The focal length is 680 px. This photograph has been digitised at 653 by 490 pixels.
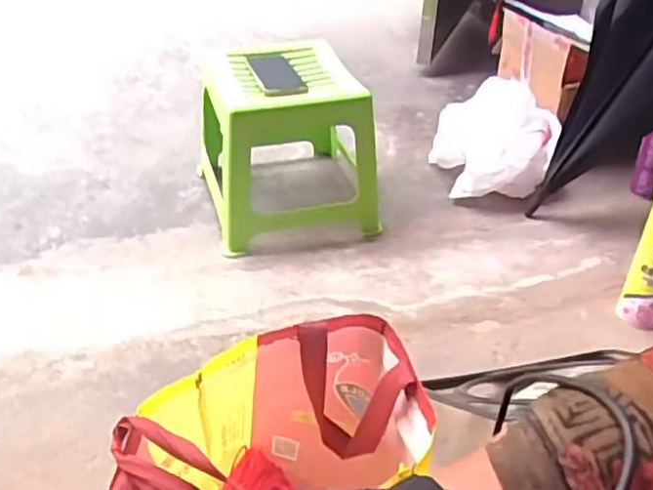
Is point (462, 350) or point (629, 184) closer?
point (462, 350)

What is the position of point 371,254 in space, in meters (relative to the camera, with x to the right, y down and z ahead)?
(0.079, 0.016, 1.210)

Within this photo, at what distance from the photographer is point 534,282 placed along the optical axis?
1117 millimetres

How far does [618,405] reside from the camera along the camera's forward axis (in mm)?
320

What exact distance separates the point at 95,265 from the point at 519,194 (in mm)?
803

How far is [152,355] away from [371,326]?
471 mm

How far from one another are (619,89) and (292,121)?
1.717ft

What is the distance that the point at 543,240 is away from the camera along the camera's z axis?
3.967ft

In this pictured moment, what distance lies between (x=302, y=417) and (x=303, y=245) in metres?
0.526

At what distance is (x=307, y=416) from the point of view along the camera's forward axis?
74.0cm

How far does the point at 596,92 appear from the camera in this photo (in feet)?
3.642

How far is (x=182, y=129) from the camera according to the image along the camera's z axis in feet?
5.053

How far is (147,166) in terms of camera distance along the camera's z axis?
1431 mm

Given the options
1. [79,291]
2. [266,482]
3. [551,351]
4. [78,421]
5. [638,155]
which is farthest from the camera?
[638,155]

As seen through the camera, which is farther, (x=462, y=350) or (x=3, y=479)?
(x=462, y=350)

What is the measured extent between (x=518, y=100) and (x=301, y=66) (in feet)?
1.400

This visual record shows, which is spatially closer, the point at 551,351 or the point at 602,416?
the point at 602,416

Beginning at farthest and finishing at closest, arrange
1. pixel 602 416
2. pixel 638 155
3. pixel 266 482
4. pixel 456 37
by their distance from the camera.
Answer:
1. pixel 456 37
2. pixel 638 155
3. pixel 266 482
4. pixel 602 416

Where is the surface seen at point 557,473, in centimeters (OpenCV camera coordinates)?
(10.2, 10.1, 30.5)

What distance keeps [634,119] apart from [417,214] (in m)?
0.409

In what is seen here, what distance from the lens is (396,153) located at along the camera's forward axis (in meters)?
1.455

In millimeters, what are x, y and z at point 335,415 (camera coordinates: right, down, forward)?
(9, 181, 722)

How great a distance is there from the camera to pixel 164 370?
97.2 centimetres
